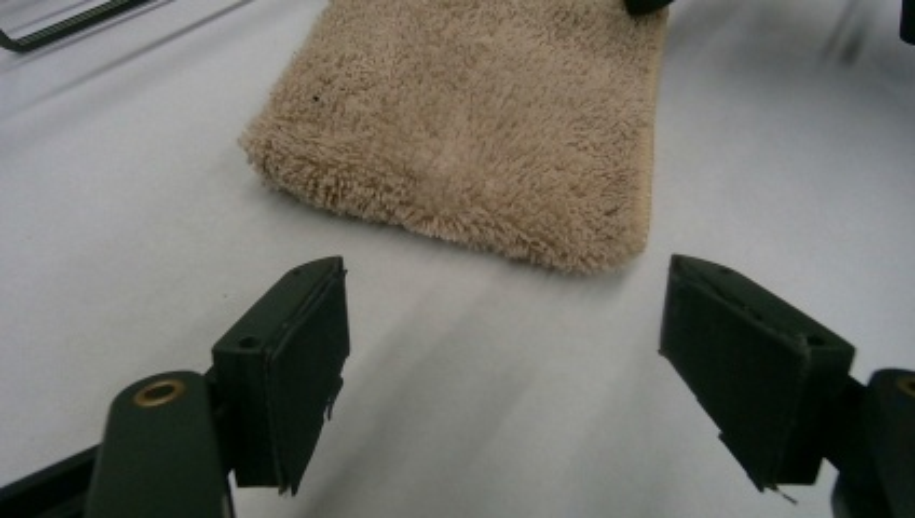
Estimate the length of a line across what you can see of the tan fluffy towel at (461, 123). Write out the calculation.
Real size ~ 12.8 cm
Edges: (267, 107), (649, 140)
Apparent size = sqrt((649 - 267)**2 + (140 - 107)**2) = 383 px
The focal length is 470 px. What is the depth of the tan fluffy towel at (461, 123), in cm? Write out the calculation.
Distance from the camera = focal length * real size / apparent size = 470 * 12.8 / 383 = 15.7 cm
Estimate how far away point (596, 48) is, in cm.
18.7
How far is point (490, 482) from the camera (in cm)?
12.0
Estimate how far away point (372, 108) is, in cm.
15.4
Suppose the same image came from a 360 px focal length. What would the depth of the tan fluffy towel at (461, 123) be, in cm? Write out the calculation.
Distance from the camera = focal length * real size / apparent size = 360 * 12.8 / 383 = 12.0 cm
